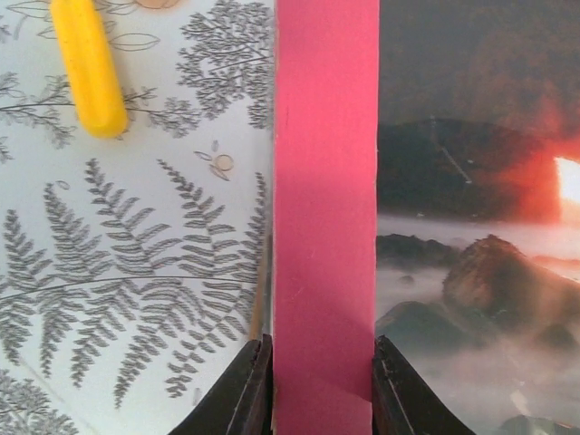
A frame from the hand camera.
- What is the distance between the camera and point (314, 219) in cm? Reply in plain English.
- Around 8.2 cm.
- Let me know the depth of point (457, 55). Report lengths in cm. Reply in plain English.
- The depth is 18.6 cm.
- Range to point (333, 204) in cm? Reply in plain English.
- The camera is 8.2 cm from point (333, 204).
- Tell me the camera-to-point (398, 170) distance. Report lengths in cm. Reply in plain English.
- It's roughly 17.8 cm from the lens.
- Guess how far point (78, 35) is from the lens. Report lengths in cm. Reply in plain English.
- Maybe 16.1 cm.
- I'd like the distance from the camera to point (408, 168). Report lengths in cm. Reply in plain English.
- It's 17.9 cm away.
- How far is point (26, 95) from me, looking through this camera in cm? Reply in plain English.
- Around 17.1 cm.
